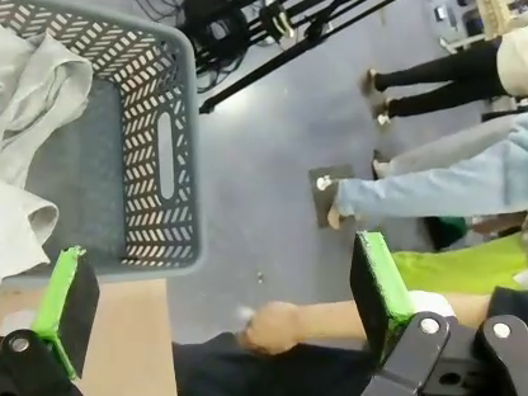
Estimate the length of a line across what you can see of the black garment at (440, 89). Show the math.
Physical size: about 29.2 cm
Opposite edges: (434, 59), (445, 108)
Apparent size = sqrt((445 - 434)^2 + (108 - 59)^2) = 50 px
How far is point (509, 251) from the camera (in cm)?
172.2
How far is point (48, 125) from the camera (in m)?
0.396
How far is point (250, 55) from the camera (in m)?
2.083
